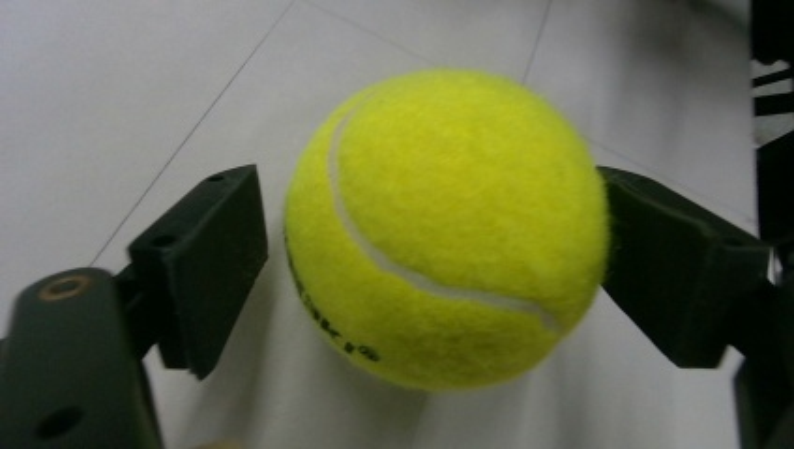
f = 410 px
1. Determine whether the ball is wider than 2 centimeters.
Yep
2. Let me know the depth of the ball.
5.9 centimeters
